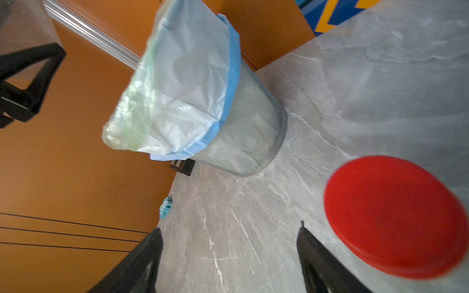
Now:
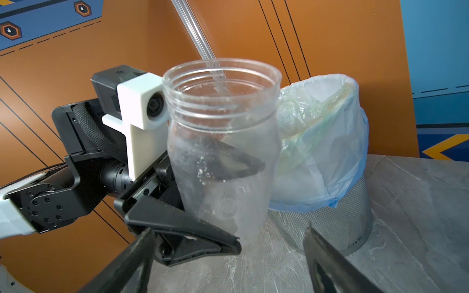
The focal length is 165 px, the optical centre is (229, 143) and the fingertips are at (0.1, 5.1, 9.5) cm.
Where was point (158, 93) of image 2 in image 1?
out of view
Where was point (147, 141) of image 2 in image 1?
out of view
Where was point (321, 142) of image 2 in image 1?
[161, 73]
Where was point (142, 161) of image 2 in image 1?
out of view
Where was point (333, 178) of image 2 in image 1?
[208, 102]
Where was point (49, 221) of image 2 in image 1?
out of view
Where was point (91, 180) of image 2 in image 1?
out of view
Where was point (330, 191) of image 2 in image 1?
[215, 115]
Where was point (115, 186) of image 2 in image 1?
out of view
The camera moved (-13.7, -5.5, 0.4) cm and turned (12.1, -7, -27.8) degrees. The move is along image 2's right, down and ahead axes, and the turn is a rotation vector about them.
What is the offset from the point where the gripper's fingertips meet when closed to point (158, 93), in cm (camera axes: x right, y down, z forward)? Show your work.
In image 1: out of view, so can't triangulate
Depth ≈ 11.8 cm
Right of the camera ≈ -5.1 cm
Down from the camera ≈ -3.3 cm
From the fingertips = (right, down, depth) - fingertips = (-5.1, -3.3, 11.8) - (0.1, 5.1, 9.5) = (-5.2, -8.4, 2.3) cm
If I closed now, would that point be between the fingertips? no
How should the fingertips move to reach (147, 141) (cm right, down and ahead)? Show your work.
In image 1: out of view, so can't triangulate
Depth ≈ 13.6 cm
Right of the camera = (x - centre x) · depth / focal length = (147 - 229) · 13.6 / 165 = -6.8 cm
Down from the camera = (y - centre y) · depth / focal length = (141 - 143) · 13.6 / 165 = -0.2 cm
From the fingertips = (right, down, depth) - fingertips = (-6.8, -0.2, 13.6) - (0.1, 5.1, 9.5) = (-6.9, -5.3, 4.1) cm
If I closed now, would that point be between the fingertips? no
